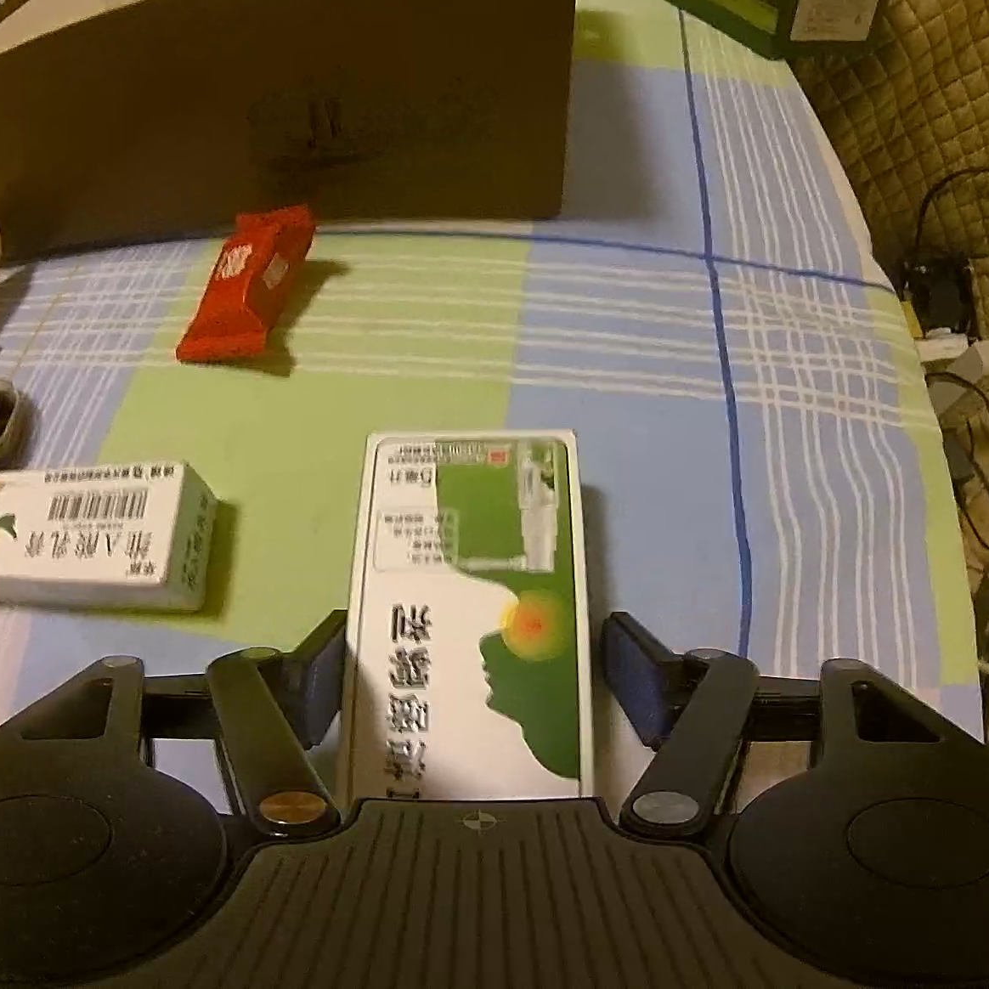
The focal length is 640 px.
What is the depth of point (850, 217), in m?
0.25
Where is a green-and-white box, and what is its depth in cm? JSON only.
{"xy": [468, 603], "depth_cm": 12.9}
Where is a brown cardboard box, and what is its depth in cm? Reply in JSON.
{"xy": [359, 51], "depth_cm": 18.0}
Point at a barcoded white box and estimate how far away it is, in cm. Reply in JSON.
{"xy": [109, 534], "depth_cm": 16.0}
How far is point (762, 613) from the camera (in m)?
0.17
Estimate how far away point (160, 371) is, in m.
0.22
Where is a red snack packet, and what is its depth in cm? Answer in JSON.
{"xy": [246, 292], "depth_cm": 20.8}
